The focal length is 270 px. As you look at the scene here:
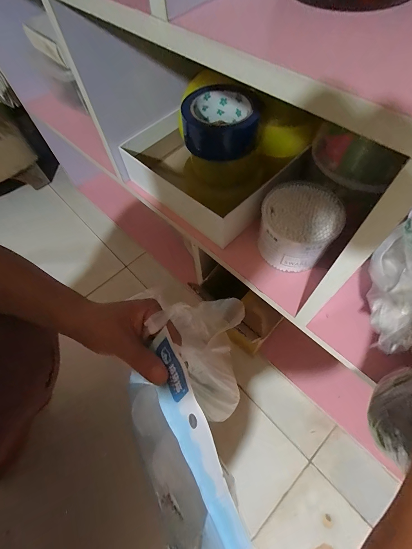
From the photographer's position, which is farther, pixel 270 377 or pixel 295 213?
pixel 270 377

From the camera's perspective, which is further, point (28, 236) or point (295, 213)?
point (28, 236)

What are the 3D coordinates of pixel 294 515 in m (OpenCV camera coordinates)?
(0.154, 0.418, 0.462)

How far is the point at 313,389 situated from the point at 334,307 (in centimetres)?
29.4

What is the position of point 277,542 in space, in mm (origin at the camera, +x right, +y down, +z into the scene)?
(119, 446, 444)

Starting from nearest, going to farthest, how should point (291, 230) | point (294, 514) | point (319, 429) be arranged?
point (291, 230) < point (294, 514) < point (319, 429)

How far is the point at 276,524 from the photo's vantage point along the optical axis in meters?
0.46

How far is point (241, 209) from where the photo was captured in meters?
0.38

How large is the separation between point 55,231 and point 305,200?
70.9 cm

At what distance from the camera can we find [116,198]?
100.1 centimetres

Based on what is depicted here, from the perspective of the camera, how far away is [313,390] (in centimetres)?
56.4

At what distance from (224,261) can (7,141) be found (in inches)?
26.39

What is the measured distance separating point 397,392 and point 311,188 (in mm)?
257

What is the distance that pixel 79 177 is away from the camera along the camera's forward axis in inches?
35.33

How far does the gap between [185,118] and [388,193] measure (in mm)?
281

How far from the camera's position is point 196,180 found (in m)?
0.41

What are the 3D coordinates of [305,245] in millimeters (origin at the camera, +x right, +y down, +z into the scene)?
(123, -36, 329)

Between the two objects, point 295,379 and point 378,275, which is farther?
point 295,379

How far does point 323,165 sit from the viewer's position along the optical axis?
361 millimetres

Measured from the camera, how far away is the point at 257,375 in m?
0.57

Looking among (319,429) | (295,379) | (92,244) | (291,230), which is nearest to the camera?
(291,230)

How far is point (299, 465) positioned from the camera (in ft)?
1.61

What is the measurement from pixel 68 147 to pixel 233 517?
0.90m
